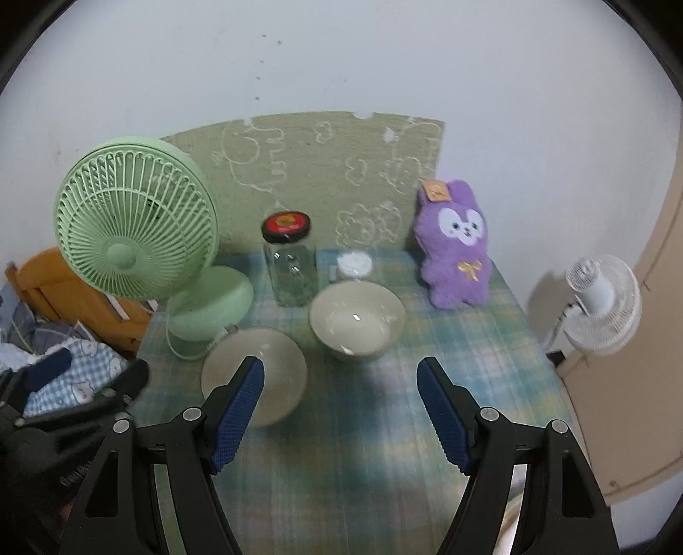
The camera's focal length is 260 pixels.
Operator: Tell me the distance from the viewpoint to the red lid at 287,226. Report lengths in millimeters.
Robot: 344
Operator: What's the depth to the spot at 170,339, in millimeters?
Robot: 367
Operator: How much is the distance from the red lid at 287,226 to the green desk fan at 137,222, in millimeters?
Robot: 200
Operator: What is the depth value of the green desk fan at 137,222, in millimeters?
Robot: 181
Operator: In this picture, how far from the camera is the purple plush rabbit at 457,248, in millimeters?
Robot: 382
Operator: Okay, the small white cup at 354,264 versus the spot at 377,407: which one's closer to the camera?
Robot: spot at 377,407
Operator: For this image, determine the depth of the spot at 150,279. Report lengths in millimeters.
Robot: 235
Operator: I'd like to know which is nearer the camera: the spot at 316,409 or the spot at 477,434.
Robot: spot at 477,434
